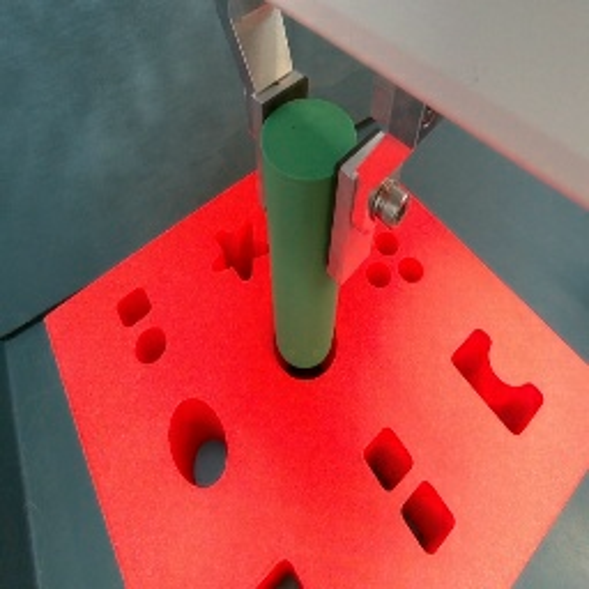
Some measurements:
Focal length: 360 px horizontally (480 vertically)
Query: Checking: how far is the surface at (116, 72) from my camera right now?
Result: Somewhere near 27.2 cm.
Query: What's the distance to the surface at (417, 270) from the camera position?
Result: About 22.6 cm.
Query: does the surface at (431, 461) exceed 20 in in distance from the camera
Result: no
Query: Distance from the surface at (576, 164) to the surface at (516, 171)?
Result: Best guess: 32.4 cm.
